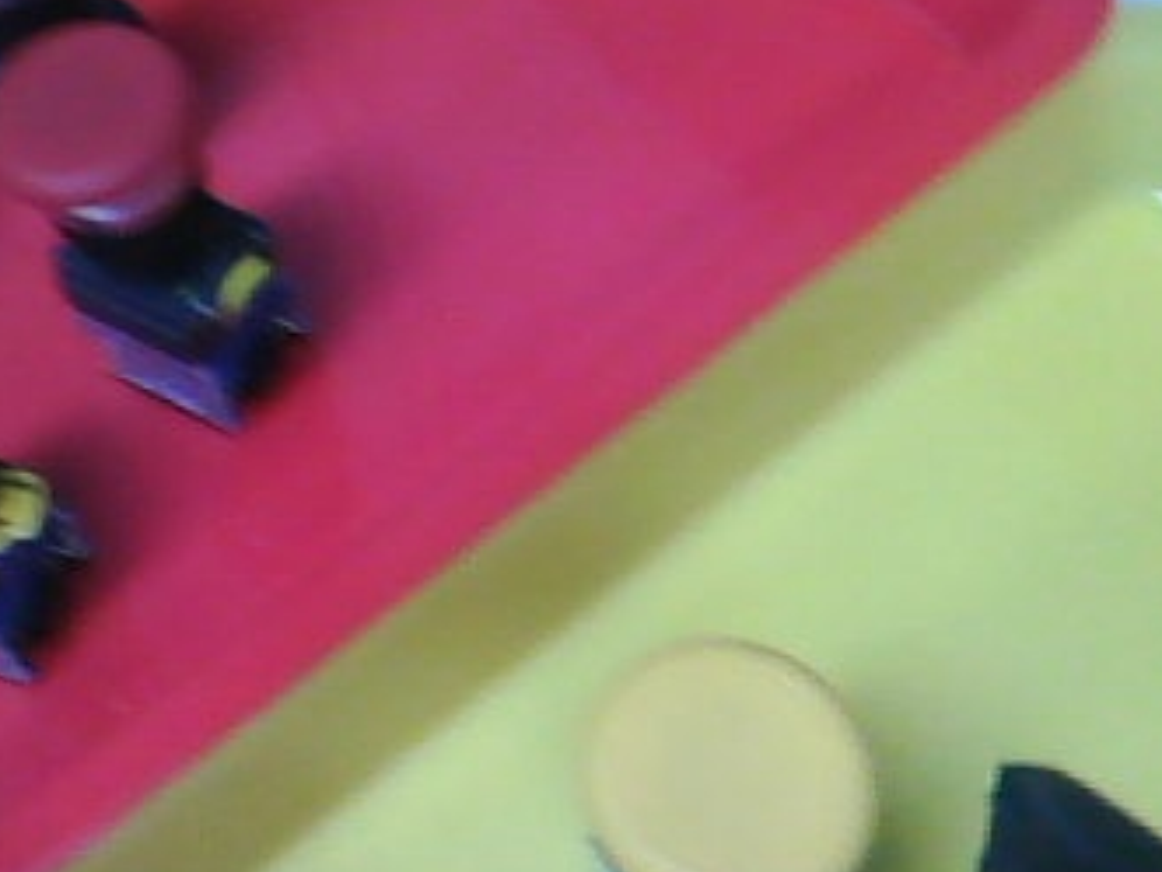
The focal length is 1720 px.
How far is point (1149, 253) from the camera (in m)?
0.337
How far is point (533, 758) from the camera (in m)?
0.306
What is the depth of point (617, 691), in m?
0.230
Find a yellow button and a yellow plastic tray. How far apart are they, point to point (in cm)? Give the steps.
Yellow button: at (729, 772), depth ~ 22.3 cm
Yellow plastic tray: at (1128, 474), depth ~ 31.6 cm
Gap across the image ~ 9.7 cm
Depth gap = 31.6 - 22.3 = 9.3 cm
Total distance = sqrt(gap across the image**2 + depth gap**2) = sqrt(9.7**2 + 9.3**2) = 13.4 cm
